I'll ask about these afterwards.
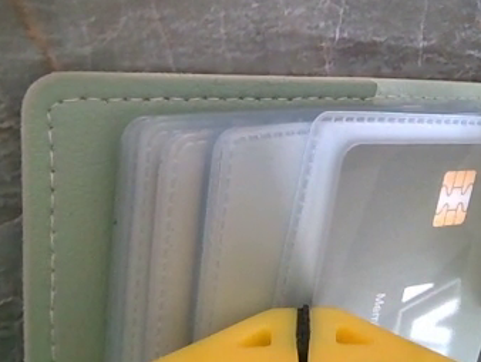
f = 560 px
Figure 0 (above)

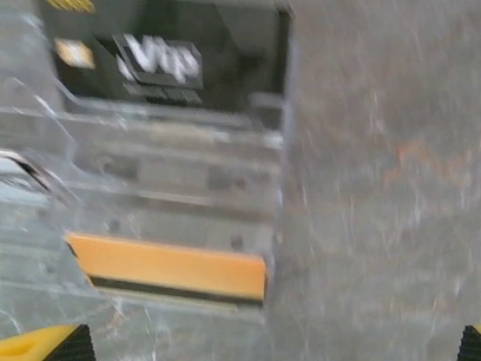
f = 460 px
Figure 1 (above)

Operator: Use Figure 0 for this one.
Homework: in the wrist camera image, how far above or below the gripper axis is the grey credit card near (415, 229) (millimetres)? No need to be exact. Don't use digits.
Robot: up eleven millimetres
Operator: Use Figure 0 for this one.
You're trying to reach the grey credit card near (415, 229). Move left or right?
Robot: right
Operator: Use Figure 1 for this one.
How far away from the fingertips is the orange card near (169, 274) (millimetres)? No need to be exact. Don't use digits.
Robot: one hundred twenty-eight millimetres
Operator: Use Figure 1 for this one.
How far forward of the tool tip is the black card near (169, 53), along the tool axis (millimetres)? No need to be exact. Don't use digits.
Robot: ninety-seven millimetres
